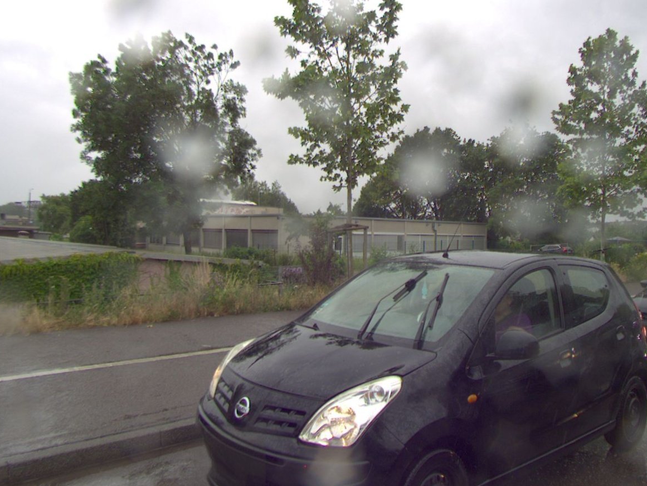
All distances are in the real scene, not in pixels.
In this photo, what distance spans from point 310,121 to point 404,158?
63.9m

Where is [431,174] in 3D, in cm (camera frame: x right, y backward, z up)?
(1496, -7615, 911)

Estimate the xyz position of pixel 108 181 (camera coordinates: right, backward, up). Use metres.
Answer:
(-12.13, -31.51, 3.35)

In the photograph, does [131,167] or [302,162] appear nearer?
[302,162]

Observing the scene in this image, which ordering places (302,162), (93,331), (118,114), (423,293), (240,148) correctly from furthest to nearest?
(240,148) > (118,114) > (302,162) > (93,331) > (423,293)

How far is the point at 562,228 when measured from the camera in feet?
204

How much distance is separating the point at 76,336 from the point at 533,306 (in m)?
5.50

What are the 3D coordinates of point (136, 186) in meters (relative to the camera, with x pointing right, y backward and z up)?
(-10.83, -32.22, 3.13)

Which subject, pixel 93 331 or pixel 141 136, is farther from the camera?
pixel 141 136

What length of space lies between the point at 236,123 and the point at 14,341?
32729mm

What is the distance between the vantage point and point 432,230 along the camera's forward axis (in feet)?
195

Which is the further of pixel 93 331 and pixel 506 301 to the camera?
pixel 93 331

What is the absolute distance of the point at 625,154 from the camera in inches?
747

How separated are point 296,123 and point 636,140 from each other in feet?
45.4

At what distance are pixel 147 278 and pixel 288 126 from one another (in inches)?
379

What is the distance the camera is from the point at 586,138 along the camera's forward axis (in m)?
20.1

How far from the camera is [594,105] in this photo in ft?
64.0

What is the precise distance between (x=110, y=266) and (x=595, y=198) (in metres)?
17.4

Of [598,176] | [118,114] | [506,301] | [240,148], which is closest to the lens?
[506,301]

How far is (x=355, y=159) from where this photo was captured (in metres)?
13.6

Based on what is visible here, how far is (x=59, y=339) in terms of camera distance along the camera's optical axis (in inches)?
271

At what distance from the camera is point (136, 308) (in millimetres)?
8553

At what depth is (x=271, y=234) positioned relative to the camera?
159 feet
